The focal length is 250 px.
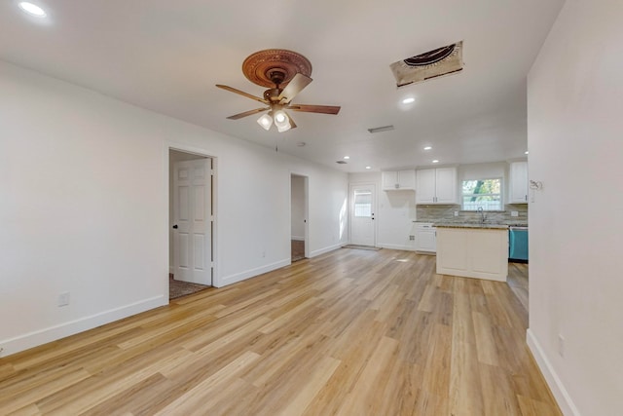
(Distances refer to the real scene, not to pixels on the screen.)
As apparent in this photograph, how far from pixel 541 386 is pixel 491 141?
156 inches

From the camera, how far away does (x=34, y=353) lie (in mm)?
2176

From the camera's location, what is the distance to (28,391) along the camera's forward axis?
1730 millimetres

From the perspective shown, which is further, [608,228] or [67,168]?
[67,168]

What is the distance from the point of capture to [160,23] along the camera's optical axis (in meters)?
1.66

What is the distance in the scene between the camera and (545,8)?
1.51 meters

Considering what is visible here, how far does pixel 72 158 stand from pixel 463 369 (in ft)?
13.3

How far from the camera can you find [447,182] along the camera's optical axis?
264 inches

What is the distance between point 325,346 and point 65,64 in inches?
132

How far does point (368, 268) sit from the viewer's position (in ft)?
17.2

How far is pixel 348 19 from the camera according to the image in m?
1.61

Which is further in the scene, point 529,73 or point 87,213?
point 87,213

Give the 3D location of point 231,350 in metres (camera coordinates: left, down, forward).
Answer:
(0.72, 1.27, 2.24)

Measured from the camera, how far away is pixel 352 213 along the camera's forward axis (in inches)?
326

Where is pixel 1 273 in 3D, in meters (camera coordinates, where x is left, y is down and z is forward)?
(2.62, 0.55, 2.12)

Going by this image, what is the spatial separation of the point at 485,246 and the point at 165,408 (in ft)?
16.4

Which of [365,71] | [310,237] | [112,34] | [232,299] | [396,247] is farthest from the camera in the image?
[396,247]

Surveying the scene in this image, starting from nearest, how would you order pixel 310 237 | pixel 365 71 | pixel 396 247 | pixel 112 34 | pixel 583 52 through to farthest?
pixel 583 52
pixel 112 34
pixel 365 71
pixel 310 237
pixel 396 247

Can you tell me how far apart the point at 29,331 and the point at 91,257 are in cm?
74

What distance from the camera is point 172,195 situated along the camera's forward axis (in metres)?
4.52

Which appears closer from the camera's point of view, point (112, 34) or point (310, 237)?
point (112, 34)

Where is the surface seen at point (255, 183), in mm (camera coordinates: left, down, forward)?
(1045, -454, 4664)

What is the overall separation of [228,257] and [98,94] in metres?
2.64
